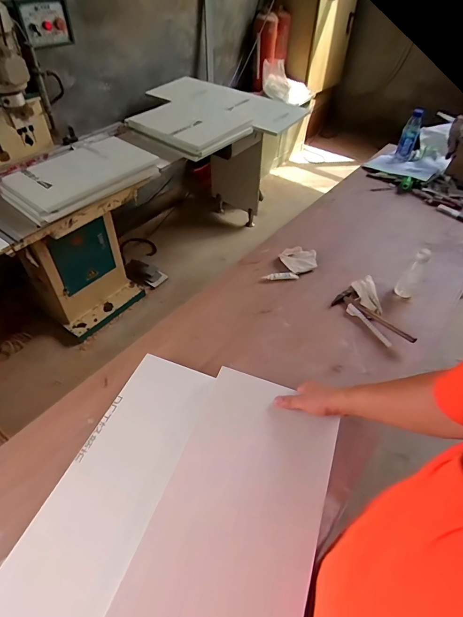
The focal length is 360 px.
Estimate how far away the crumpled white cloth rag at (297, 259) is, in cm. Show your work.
Endpoints: (278, 257), (316, 257)
Real size ≈ 12.1 cm
Size in the image = 316 − 278 = 38 px
Depth = focal length × real size / size in the image = 360 × 12.1 / 38 = 114.6 cm
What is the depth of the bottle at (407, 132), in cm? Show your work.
Endpoints: (419, 108), (401, 161)
Real size ≈ 24.7 cm
Size in the image = √((419 − 401)² + (161 − 108)²) = 56 px
Depth = focal length × real size / size in the image = 360 × 24.7 / 56 = 158.8 cm
